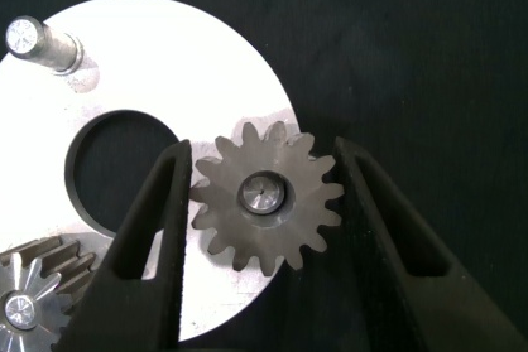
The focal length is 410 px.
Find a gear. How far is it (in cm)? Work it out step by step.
Pixel: (265, 194)
Edges: (267, 131), (267, 275)
Apparent size = 275 - 131 = 144 px
Real size ≈ 4.0 cm
Distance = focal length × real size / apparent size = 410 × 4.0 / 144 = 11.4 cm
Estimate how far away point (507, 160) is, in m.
0.148
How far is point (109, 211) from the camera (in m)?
0.169
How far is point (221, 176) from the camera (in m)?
0.112
